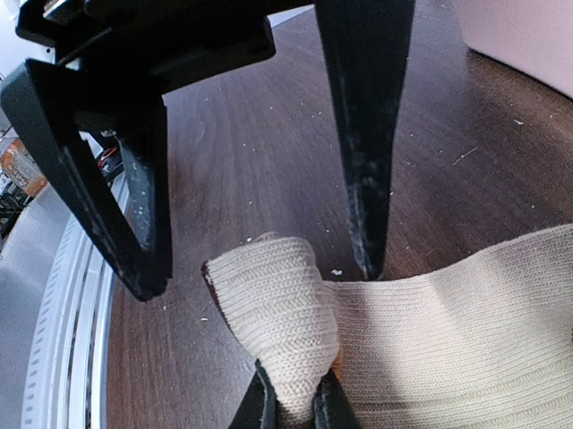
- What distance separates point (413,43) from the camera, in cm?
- 23.0 cm.
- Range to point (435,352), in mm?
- That's 86 mm.
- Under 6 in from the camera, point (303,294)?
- Yes
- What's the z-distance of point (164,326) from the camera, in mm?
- 152 mm or so.
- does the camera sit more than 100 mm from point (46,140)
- No
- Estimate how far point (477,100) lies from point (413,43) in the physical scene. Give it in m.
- ~0.113 m
